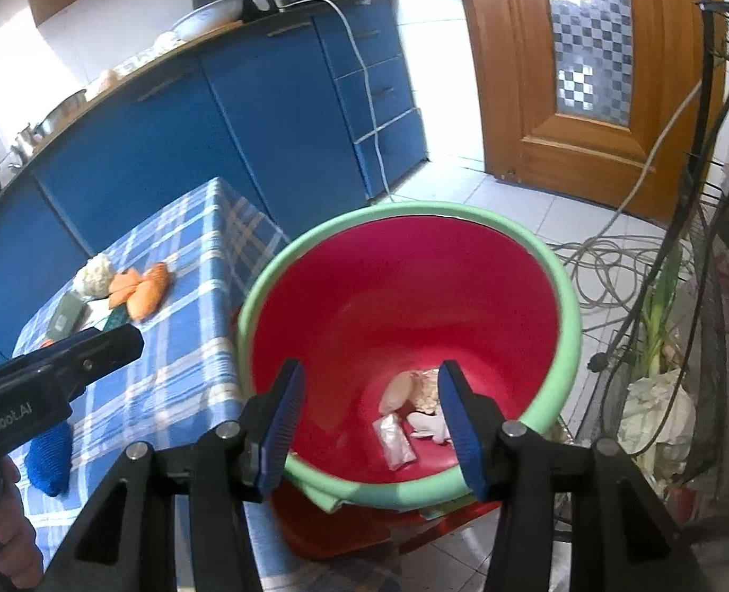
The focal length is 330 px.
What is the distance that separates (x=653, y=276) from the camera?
1.185 ft

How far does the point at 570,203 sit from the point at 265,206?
1034mm

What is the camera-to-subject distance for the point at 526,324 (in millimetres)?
256

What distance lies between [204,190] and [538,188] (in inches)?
44.72

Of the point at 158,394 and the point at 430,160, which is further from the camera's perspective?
the point at 430,160

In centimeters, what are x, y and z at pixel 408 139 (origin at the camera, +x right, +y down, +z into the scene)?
(17.8, -63.9, 121.1)

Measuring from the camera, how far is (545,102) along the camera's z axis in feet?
2.556

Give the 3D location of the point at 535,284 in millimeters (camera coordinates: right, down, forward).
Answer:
(126, -8, 217)

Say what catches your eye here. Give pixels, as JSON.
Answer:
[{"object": "small clear packet", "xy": [394, 439]}]

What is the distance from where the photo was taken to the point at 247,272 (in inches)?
17.48

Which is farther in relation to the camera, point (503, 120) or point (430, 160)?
point (430, 160)

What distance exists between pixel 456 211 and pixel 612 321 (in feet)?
2.339

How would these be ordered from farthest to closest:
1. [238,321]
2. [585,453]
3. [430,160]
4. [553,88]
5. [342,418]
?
[430,160] → [553,88] → [342,418] → [238,321] → [585,453]

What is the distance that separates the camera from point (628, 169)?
2.401 feet

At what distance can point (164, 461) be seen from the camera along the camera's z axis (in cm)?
6.6

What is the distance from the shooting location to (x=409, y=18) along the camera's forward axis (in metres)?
0.868

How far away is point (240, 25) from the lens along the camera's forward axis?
0.558 metres

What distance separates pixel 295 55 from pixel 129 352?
3.041ft
